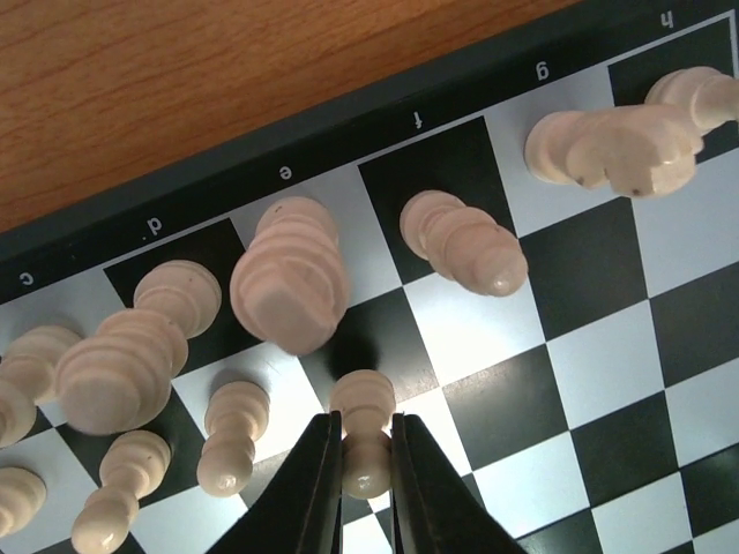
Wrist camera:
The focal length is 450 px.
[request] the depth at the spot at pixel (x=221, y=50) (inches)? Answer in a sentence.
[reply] The estimated depth of the spot at pixel (x=221, y=50) from the camera is 4.2 inches.
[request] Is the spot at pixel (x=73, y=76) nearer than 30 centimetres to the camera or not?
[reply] yep
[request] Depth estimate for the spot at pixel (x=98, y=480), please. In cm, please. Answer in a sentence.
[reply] The camera is separated from the spot at pixel (x=98, y=480) by 11.8 centimetres.
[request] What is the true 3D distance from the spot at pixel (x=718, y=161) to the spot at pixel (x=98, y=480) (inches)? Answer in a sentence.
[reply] The spot at pixel (x=98, y=480) lies at a distance from the spot at pixel (x=718, y=161) of about 7.2 inches.
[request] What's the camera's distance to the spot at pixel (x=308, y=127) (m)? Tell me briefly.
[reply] The spot at pixel (x=308, y=127) sits 0.100 metres from the camera.
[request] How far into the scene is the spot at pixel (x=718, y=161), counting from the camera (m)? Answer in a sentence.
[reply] The spot at pixel (x=718, y=161) has a depth from the camera of 0.115 metres.
